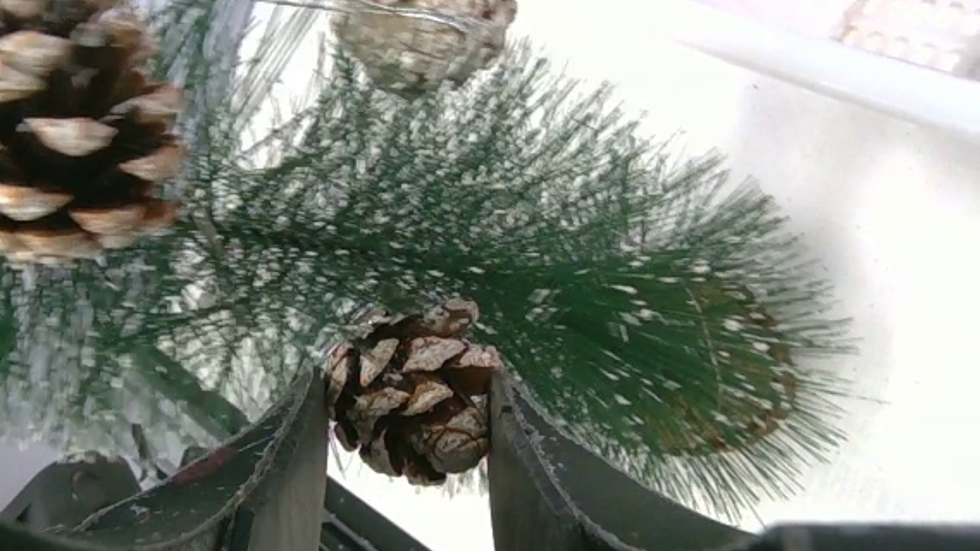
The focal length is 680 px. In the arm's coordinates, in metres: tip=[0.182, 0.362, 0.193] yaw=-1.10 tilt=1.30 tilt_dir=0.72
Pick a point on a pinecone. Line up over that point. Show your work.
Pinecone: at (414, 417)
Where the gripper would land: (411, 388)
Gap right in the image ≈ 0.009 m
Gap up in the image ≈ -0.009 m
Image right, in the arm's axes = (cos(yaw), sin(yaw)) = (cos(-1.10), sin(-1.10)) = (0.454, -0.891)
Image up, in the arm's axes = (-sin(yaw), cos(yaw)) = (0.891, 0.454)
Move = gap right × image right + gap up × image up = 0.009 × (0.454, -0.891) + (-0.009) × (0.891, 0.454) = (-0.004, -0.012) m
Goal = tip + move = (0.182, 0.362) + (-0.004, -0.012) = (0.178, 0.350) m
Length of the move = √((-0.004)² + (-0.012)²) = 0.013 m
Lined up before the move (within 0.02 m)? 0.013 < 0.02, so yes
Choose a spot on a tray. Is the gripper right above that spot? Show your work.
Tray: at (843, 71)
Where the gripper would land: (411, 388)
Gap right in the image ≈ 0.086 m
Gap up in the image ≈ 0.083 m
Image right, in the arm's axes = (cos(yaw), sin(yaw)) = (cos(-1.10), sin(-1.10)) = (0.454, -0.891)
Image up, in the arm's axes = (-sin(yaw), cos(yaw)) = (0.891, 0.454)
Move = gap right × image right + gap up × image up = 0.086 × (0.454, -0.891) + 0.083 × (0.891, 0.454) = (0.113, -0.039) m
Goal = tip + move = (0.182, 0.362) + (0.113, -0.039) = (0.295, 0.323) m
Length of the move = √(0.113² + (-0.039)²) = 0.120 m
Lined up (within 0.02 m)? 0.120 ≥ 0.02, so no
